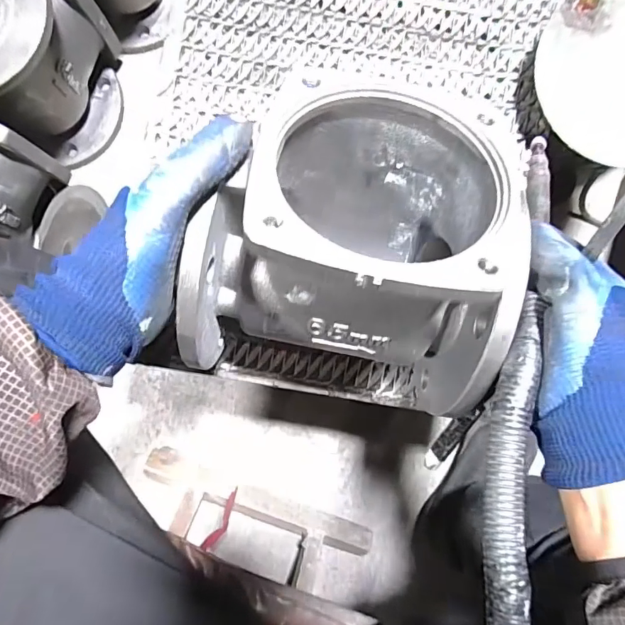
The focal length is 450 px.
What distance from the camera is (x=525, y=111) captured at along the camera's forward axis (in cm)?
44.9

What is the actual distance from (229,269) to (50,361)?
0.131m

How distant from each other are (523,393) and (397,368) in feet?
0.636

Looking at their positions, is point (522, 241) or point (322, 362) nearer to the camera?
point (522, 241)

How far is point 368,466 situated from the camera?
64.9 cm

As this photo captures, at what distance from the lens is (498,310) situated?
0.260 m

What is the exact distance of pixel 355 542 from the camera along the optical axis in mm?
608

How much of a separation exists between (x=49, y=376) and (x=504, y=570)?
23.7cm

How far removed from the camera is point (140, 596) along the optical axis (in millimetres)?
265

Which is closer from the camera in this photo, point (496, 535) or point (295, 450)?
point (496, 535)

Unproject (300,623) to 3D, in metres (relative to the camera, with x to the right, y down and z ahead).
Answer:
(-0.011, 0.263, 0.385)

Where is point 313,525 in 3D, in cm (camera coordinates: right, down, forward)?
(0.1, 28.2, 60.0)

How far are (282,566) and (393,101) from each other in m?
0.590

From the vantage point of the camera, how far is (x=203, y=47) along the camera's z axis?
44.3cm

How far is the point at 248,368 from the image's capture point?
17.12 inches

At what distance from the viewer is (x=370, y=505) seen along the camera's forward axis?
2.096 ft

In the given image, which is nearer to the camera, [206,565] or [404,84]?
[206,565]

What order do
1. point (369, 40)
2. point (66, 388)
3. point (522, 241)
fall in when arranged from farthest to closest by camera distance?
point (369, 40) → point (522, 241) → point (66, 388)

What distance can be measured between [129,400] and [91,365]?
43.4 centimetres

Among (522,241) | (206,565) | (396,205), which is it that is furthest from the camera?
(206,565)

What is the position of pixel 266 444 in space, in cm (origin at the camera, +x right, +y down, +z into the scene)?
(-6.3, 18.2, 62.6)

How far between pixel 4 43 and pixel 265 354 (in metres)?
0.394

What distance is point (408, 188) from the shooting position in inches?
13.58
